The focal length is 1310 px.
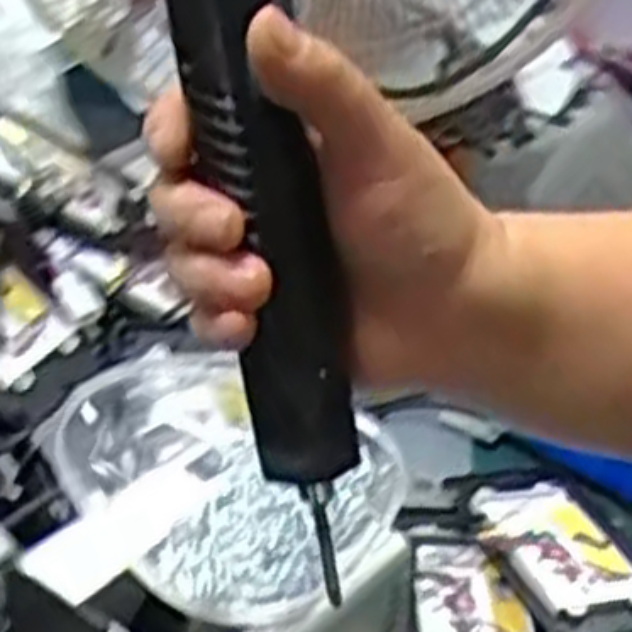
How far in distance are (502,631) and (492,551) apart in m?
0.060

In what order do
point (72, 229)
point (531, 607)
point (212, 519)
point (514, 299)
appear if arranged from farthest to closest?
point (72, 229)
point (531, 607)
point (212, 519)
point (514, 299)

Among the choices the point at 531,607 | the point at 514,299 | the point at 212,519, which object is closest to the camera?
the point at 514,299

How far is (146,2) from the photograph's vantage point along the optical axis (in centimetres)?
109.4

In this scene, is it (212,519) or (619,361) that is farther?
(212,519)

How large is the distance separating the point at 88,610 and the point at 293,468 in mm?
163

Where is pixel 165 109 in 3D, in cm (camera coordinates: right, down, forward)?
(-4.7, -6.4, 40.7)

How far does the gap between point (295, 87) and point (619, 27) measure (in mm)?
778

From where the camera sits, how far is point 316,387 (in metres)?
0.409

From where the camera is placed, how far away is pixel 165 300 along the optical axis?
83.4cm

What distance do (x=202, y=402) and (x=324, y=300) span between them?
0.326 metres

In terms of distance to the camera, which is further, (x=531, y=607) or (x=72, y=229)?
(x=72, y=229)

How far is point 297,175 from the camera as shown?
0.403 m

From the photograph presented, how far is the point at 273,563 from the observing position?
529 mm

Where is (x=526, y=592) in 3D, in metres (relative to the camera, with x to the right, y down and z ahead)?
(0.118, 0.155, 0.731)

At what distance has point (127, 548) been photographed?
0.545 metres

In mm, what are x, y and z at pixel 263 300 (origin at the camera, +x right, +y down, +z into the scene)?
(-16, -4, 395)

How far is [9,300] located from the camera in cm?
73.0

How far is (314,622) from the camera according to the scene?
515 mm

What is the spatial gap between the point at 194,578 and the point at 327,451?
135 millimetres

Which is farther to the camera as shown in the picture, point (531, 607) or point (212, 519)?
point (531, 607)

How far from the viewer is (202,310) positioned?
1.323ft

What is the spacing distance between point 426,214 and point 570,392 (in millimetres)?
80
